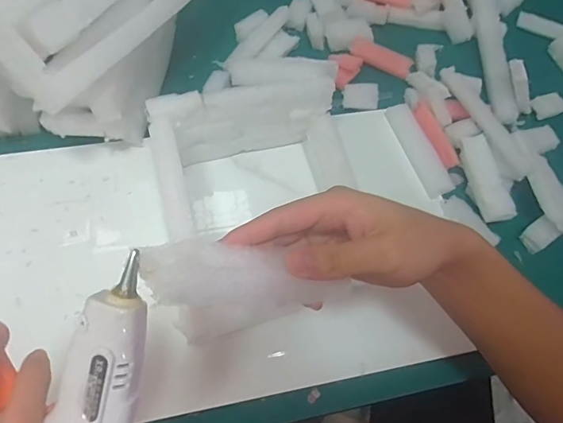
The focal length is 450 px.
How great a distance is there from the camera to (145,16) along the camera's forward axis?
45.1cm

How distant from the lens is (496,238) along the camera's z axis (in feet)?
1.590

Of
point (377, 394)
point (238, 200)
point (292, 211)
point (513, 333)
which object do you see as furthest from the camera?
point (238, 200)

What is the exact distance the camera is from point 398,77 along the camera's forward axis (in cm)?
60.2

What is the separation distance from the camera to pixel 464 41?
633 mm

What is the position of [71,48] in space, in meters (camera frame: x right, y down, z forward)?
(-0.187, -0.145, 0.399)

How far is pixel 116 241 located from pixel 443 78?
17.54 inches

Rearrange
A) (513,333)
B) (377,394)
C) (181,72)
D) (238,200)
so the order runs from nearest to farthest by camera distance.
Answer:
(513,333) → (377,394) → (238,200) → (181,72)

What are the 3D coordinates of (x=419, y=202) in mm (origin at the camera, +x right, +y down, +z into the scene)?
(158, -10, 512)

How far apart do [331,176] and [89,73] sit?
0.822ft

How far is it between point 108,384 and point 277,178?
0.328 m

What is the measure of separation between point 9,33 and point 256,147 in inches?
9.87

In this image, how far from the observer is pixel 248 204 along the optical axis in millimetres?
486

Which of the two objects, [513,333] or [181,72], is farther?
[181,72]

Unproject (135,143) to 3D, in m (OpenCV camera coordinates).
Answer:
(-0.163, -0.076, 0.499)

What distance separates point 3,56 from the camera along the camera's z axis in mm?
365

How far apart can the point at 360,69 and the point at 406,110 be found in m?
0.095

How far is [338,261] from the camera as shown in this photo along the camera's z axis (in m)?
0.258

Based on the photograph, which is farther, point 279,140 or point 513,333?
point 279,140

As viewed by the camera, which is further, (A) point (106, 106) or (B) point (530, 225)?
(B) point (530, 225)

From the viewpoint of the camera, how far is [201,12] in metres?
0.637

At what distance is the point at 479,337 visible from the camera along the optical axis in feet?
1.115

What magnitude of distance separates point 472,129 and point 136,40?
1.267 feet
